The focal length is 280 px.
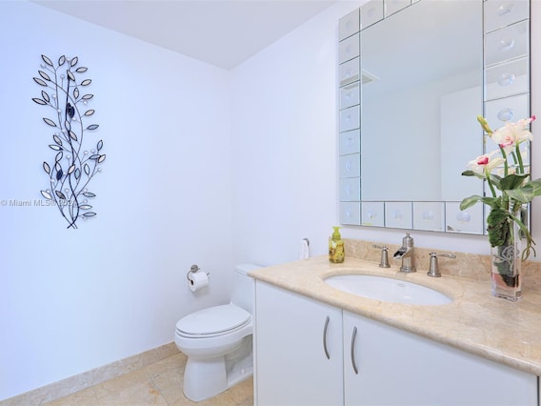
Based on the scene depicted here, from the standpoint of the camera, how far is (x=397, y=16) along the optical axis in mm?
1331

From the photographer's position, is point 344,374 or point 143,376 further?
point 143,376

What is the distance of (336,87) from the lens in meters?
1.58

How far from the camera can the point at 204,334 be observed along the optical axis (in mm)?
1538

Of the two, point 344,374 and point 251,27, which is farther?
point 251,27

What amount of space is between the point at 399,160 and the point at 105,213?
1775mm

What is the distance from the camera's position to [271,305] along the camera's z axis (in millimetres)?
1180

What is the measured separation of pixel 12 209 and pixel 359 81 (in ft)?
6.60

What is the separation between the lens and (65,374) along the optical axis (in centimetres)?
163

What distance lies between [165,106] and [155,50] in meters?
0.39

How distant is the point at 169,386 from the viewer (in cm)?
173

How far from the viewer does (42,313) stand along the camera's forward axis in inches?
61.3

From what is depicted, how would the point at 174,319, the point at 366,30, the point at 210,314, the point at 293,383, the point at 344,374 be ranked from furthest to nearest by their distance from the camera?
the point at 174,319, the point at 210,314, the point at 366,30, the point at 293,383, the point at 344,374

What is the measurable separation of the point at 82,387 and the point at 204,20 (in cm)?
241

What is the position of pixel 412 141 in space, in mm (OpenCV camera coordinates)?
(651, -282, 1297)

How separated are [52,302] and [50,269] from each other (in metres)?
0.20

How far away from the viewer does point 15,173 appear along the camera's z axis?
4.83 ft

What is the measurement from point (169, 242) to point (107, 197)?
53cm

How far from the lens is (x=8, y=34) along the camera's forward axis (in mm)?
1451

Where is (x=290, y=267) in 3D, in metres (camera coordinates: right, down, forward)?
(0.09, 0.31, 1.35)

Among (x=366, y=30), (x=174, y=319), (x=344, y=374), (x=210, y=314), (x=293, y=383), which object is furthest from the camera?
(x=174, y=319)

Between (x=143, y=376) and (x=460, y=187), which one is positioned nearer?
(x=460, y=187)

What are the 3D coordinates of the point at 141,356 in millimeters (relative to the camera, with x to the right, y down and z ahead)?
(-911, 1082, 1904)
